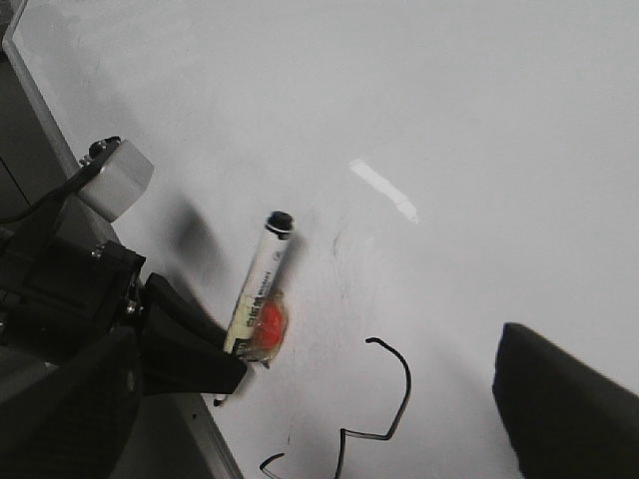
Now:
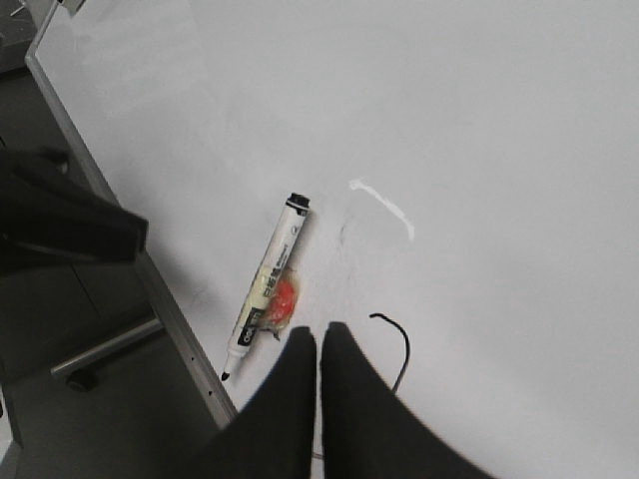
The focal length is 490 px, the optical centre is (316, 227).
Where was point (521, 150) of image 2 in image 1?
[540, 157]
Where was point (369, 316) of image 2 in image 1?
[366, 341]
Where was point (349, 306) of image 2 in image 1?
[343, 329]
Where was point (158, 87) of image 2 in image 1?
[139, 76]
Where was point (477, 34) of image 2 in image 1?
[489, 19]
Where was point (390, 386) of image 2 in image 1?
[388, 427]
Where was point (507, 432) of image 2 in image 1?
out of view
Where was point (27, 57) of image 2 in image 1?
[4, 42]
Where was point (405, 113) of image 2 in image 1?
[406, 110]
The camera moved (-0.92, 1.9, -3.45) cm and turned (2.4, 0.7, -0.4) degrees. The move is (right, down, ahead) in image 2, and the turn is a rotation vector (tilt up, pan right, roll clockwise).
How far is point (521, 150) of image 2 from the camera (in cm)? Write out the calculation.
Same point in image 1: (540, 157)
Lens distortion: small
Without the rotation = (540, 157) rotated by (-2.4, -0.7, 0.4) degrees = (532, 180)
Parallax in y = 180 - 150 = 30 px
Pixels from centre = 180 - 227 = -47 px
Depth = (focal length * move down - pixels from centre * move ahead) / parallax = (490 * 1.9 - (-47) * (-3.45)) / 30 = (931 - 162.15) / 30 = 768.85 / 30 = 25.6 cm
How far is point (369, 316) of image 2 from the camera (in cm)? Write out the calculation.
Same point in image 1: (366, 341)
Lens distortion: small
Without the rotation = (366, 341) rotated by (-2.4, -0.7, 0.4) degrees = (360, 363)
Parallax in y = 363 - 316 = 47 px
Pixels from centre = 363 - 227 = 136 px
Depth = (focal length * move down - pixels from centre * move ahead) / parallax = (490 * 1.9 - 136 * (-3.45)) / 47 = (931 - (-469.2)) / 47 = 1400.2 / 47 = 29.8 cm
